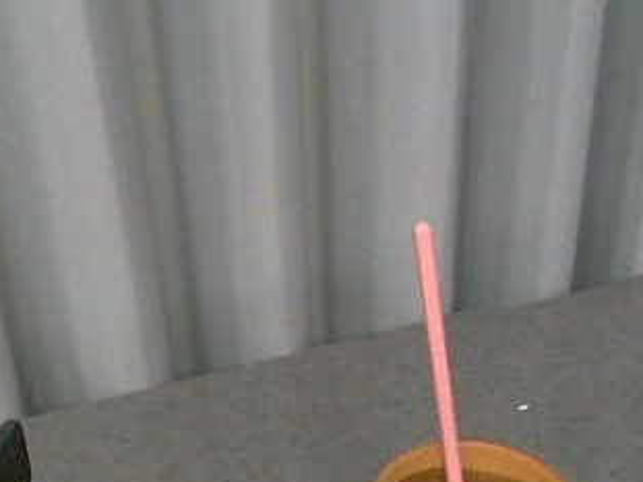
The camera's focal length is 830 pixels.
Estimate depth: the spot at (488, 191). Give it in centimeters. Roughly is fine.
70 centimeters.

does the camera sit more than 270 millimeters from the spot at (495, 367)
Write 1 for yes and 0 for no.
1

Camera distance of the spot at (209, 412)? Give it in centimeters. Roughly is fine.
Estimated at 59 centimeters.

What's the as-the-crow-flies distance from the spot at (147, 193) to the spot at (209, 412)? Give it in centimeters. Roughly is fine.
It comes to 16 centimeters.

